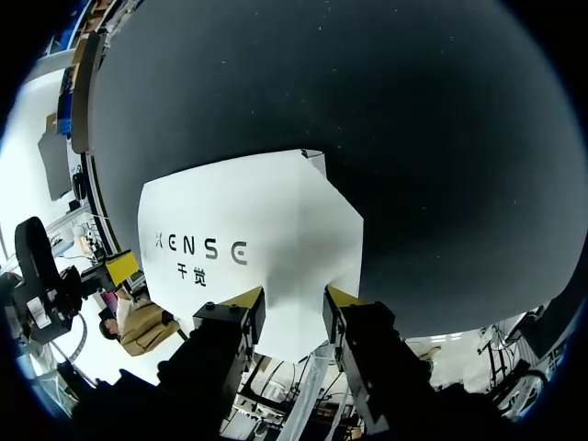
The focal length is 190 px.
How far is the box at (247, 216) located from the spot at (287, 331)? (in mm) 76
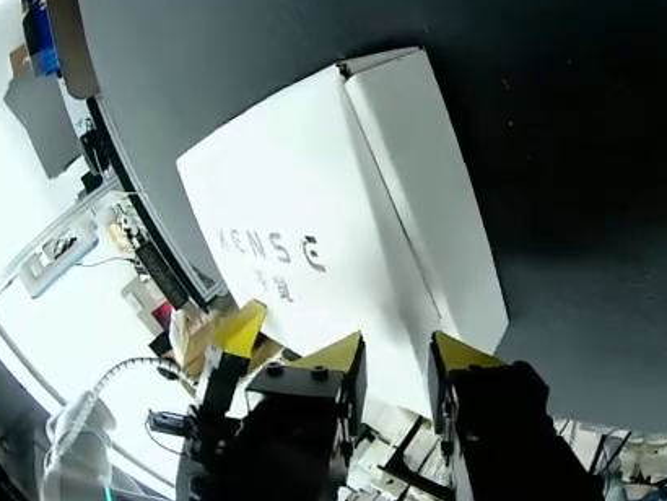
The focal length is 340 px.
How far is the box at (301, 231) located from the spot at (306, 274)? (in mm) 23
